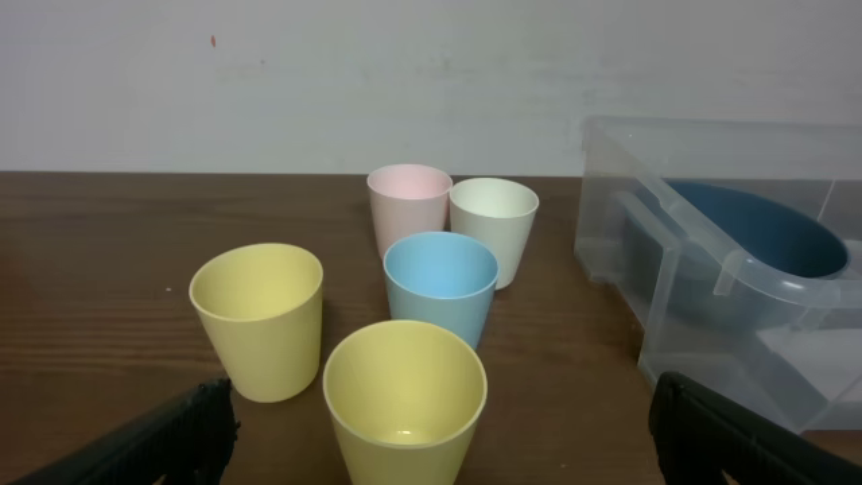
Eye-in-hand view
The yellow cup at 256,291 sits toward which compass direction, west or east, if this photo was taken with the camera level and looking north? west
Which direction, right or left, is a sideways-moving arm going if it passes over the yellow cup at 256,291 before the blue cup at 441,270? right
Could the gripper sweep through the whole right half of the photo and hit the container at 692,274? yes
